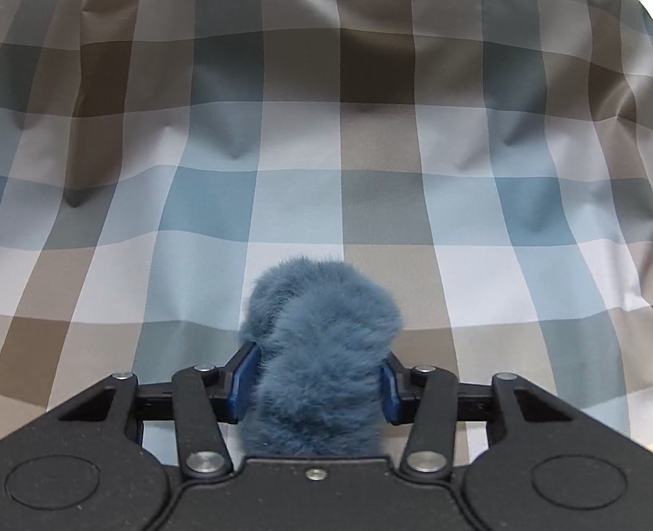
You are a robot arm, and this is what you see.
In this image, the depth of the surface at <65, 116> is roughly 9.9 inches.
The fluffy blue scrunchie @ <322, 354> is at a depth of 4.5 inches.
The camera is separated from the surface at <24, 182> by 9.9 inches.
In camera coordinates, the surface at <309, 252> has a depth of 9.6 inches.
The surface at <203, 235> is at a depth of 9.4 inches.
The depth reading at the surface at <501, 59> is 10.4 inches.
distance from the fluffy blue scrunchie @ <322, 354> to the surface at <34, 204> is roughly 11.9 inches
